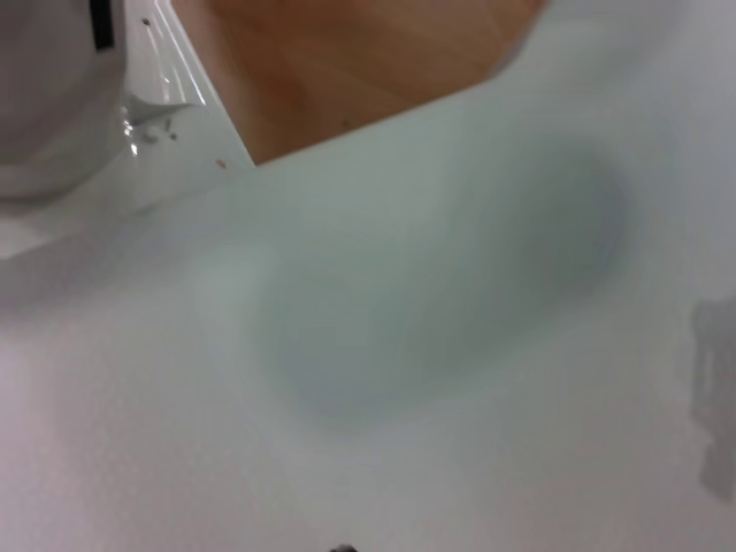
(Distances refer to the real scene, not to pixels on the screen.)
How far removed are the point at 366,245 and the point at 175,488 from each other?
0.116m

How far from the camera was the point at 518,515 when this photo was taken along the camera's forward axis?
0.284m

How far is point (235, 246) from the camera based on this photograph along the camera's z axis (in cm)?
26.6

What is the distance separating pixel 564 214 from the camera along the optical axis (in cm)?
31.7

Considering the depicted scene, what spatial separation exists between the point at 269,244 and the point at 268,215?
0.012 m

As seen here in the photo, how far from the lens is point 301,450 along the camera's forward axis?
261 mm

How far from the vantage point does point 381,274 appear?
0.930 feet

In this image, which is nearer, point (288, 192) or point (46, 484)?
point (46, 484)

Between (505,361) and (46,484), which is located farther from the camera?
(505,361)

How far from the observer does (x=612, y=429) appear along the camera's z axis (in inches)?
12.01

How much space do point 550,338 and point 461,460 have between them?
6.7cm

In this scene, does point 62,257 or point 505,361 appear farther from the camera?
point 505,361

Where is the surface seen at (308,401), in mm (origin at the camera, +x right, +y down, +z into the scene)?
(-25, 47, 265)

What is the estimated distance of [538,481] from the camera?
0.290m

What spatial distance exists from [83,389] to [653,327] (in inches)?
9.53

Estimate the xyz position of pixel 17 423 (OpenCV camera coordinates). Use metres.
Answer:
(-0.118, 0.048, 0.233)

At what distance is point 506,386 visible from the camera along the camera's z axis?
0.961 ft

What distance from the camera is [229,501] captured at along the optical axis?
0.250m

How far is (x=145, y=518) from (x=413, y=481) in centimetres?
9.9

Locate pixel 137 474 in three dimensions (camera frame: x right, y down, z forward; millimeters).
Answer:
(-82, 68, 242)

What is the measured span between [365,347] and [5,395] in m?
0.127
